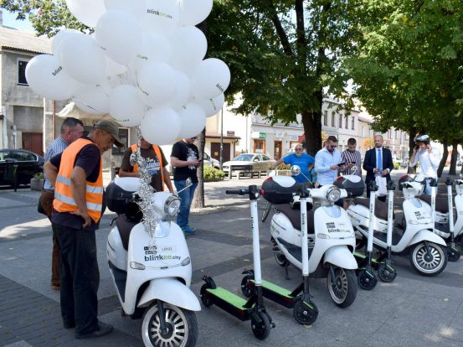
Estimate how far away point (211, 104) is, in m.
4.576
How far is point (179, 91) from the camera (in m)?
3.758
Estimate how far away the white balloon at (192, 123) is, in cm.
421.5
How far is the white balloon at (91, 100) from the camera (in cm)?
388.3
